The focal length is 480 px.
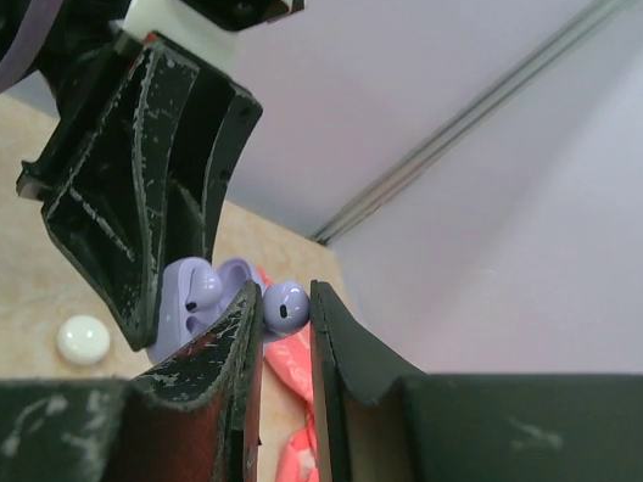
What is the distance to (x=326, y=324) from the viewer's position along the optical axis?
10.8cm

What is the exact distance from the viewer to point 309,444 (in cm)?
59.7

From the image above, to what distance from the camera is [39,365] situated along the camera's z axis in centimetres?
41.9

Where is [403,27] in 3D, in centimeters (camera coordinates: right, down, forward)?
(12.3, -32.1, 71.0)

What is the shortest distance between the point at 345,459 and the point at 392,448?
0.076 feet

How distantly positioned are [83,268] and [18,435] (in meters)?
0.192

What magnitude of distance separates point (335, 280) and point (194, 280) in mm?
729

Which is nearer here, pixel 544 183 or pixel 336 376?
pixel 336 376

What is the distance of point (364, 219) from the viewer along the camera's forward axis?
0.973m

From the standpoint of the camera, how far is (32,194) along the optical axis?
20.9cm

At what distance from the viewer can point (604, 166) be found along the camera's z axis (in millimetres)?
676

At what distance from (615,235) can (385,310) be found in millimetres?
379

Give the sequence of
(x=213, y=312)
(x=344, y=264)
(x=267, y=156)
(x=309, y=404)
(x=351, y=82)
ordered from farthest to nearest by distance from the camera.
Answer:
(x=344, y=264) > (x=267, y=156) > (x=351, y=82) > (x=309, y=404) > (x=213, y=312)

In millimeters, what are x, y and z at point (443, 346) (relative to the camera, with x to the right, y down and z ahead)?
(191, 165, 758)

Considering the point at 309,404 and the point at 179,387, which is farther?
the point at 309,404

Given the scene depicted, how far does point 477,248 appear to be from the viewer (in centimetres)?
77.4

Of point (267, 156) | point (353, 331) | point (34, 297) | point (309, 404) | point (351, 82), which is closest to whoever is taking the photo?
point (353, 331)

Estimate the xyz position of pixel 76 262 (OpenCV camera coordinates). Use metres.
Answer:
(-0.107, 0.009, 0.204)

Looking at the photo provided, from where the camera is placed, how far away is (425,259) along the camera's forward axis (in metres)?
0.838

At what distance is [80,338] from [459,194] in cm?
63.3

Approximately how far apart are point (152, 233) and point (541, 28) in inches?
31.27

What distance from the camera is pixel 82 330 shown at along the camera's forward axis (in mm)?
446

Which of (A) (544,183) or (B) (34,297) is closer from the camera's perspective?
(B) (34,297)
